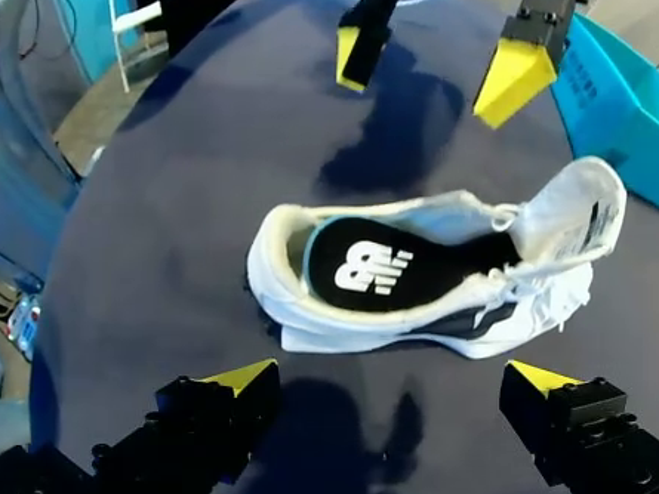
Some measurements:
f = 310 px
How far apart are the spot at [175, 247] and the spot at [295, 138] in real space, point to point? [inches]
6.6 in

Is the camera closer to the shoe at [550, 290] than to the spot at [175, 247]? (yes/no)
yes

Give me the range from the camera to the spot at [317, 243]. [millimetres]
169 mm

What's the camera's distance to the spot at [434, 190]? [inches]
11.8 in

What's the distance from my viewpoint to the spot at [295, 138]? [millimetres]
322 mm

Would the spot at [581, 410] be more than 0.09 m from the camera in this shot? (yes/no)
no

